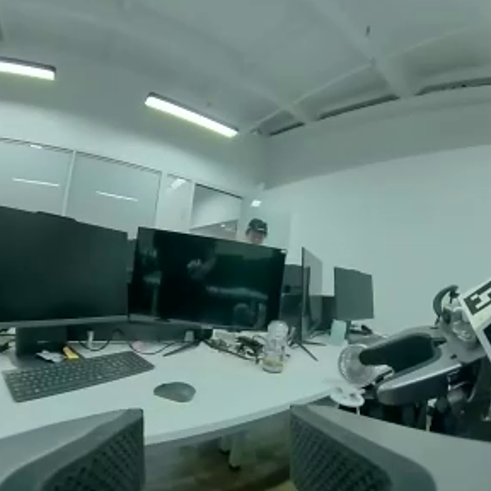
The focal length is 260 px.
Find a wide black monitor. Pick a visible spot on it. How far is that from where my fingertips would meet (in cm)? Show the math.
Where the fingertips would meet: at (239, 401), depth ≈ 11.0 cm
Wide black monitor: at (193, 280), depth ≈ 98.9 cm
Ahead = object depth - fingertip depth = 98.9 - 11.0 = 87.9 cm
Right of the fingertips ≈ -11.7 cm
Down from the fingertips ≈ -6.4 cm
Distance = √(ahead² + right² + down²) = √(87.9² + (-11.7)² + (-6.4)²) = 88.9 cm
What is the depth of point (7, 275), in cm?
56.3
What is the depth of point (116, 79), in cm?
283.0
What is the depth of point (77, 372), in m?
0.625
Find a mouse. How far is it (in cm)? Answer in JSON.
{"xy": [178, 392], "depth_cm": 62.5}
